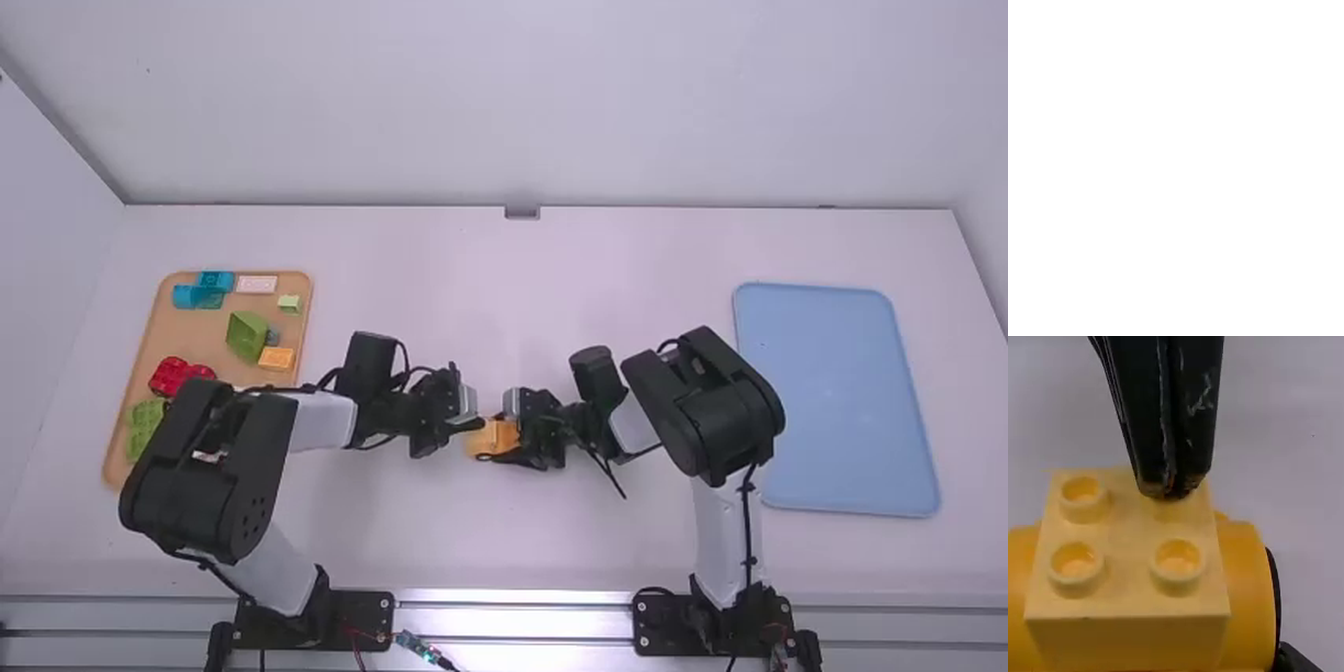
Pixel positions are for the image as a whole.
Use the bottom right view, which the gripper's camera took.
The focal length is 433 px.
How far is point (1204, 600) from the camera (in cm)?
6.7
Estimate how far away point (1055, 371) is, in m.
0.193
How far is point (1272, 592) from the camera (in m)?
0.084
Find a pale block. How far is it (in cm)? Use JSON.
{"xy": [1128, 628], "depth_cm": 6.8}
